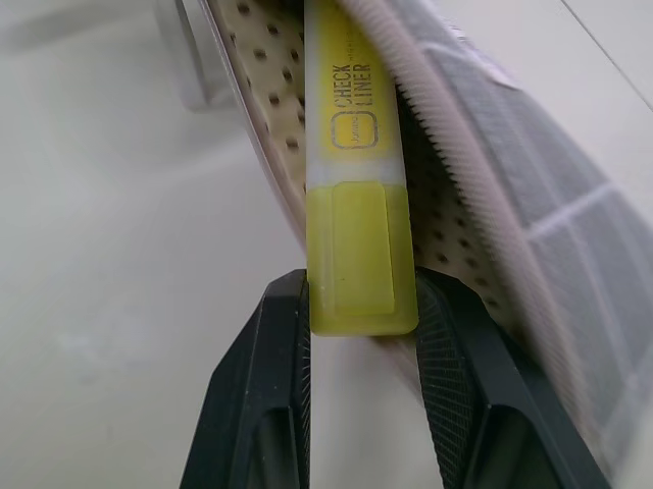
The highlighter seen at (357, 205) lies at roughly 9.3 centimetres from the camera.
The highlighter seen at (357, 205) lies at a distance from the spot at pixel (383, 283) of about 1.9 centimetres.
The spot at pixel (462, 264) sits 11.1 centimetres from the camera.
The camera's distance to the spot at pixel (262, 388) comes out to 6.1 centimetres.
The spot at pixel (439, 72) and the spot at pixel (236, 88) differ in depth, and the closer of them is the spot at pixel (439, 72).
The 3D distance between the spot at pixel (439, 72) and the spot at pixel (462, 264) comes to 5.4 centimetres.
